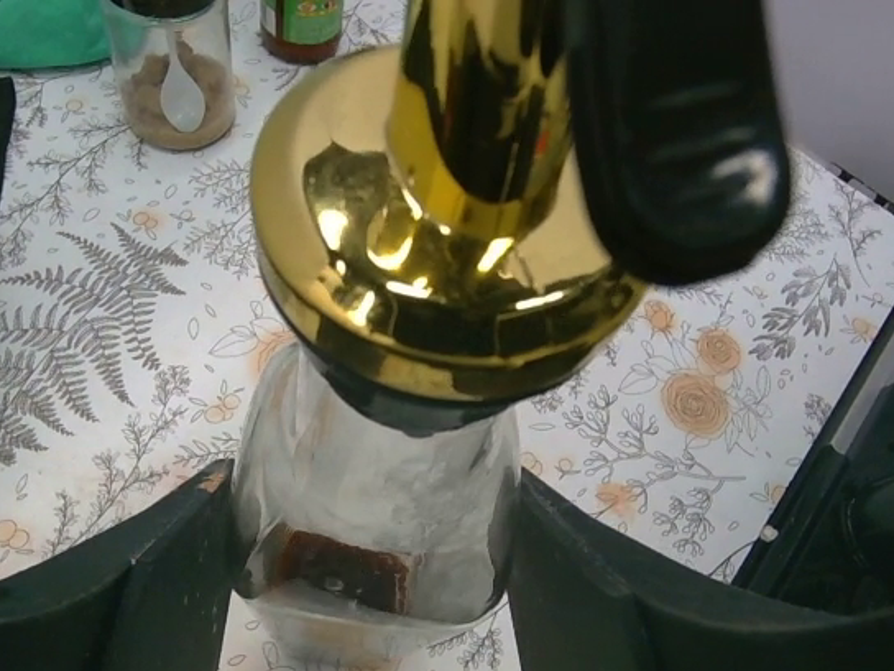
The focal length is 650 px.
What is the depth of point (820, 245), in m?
0.416
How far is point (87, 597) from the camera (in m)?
0.074
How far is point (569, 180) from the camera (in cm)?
6.2
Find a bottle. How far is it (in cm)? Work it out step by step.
Pixel: (301, 32)
Opposite edges: (262, 32), (341, 32)
Apparent span = 341 - 262 = 79 px
Physical span ≈ 5.0 cm
Distance = focal length · physical span / apparent span = 650 · 5.0 / 79 = 41.1 cm
